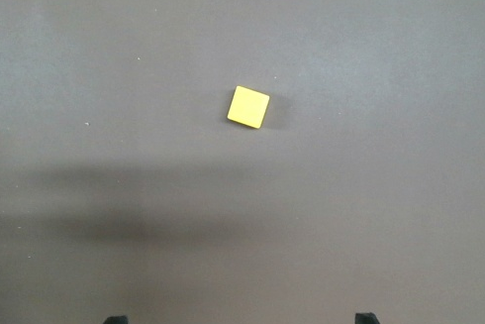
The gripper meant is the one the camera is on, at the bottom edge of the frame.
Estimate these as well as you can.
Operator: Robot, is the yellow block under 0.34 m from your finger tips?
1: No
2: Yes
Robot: 1
